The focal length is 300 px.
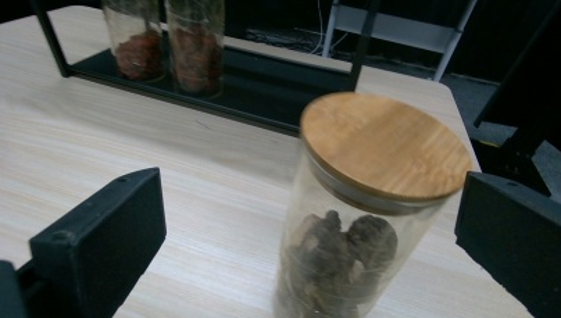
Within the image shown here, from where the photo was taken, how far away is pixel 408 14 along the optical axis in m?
2.013

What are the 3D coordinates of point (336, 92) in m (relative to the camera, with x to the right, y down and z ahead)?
(0.085, -0.101, 0.457)

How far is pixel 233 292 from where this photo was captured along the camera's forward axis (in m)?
0.220

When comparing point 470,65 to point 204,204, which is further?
point 470,65

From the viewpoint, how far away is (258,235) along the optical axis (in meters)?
0.260

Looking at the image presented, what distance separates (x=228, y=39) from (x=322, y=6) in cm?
194.3

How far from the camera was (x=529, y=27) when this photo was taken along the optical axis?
2.109 meters

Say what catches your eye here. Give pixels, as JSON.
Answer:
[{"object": "jar", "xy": [365, 214]}]

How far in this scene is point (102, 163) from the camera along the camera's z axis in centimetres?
30.6

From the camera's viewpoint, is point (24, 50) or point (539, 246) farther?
point (24, 50)

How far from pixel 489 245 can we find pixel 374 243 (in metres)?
0.049

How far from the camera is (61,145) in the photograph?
32.1cm

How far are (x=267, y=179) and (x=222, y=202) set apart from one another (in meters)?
0.053

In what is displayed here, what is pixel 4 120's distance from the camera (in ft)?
1.122

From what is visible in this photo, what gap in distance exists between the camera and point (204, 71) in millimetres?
375

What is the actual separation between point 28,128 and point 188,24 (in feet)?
0.699

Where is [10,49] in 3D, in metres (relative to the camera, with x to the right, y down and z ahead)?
(-0.422, -0.171, 0.469)

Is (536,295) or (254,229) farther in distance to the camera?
(254,229)
